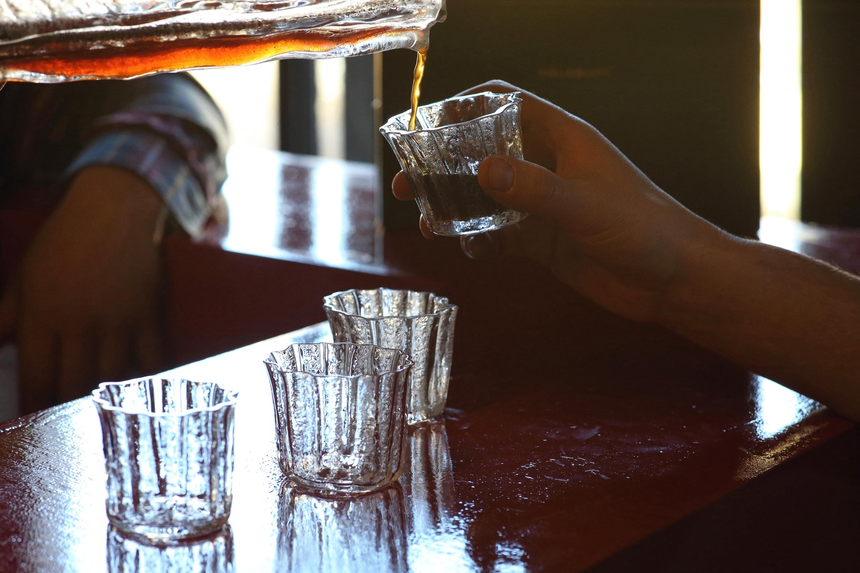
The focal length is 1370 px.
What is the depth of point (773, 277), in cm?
86.9
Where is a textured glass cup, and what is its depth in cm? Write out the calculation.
Pixel: (167, 455)
Endpoints: (155, 377), (179, 536)
Apparent span = √((179 − 155)² + (536 − 377)²) = 161 px
Physical span ≈ 7.7 cm
Depth = focal length × physical span / apparent span = 1370 × 7.7 / 161 = 65.5 cm
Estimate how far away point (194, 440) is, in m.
0.656
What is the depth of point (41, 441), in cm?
76.5
